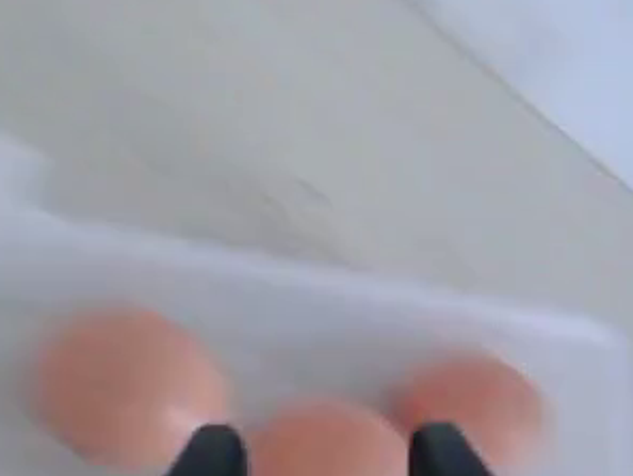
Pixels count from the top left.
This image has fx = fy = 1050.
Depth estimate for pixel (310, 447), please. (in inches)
About 12in from the camera.
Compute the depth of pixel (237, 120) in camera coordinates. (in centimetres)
Roughly 38cm from the viewpoint.
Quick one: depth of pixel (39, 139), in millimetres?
It's 335mm away.
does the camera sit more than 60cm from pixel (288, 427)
No
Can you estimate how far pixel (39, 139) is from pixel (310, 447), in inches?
They're about 5in apart.
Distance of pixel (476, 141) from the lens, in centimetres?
45cm from the camera.
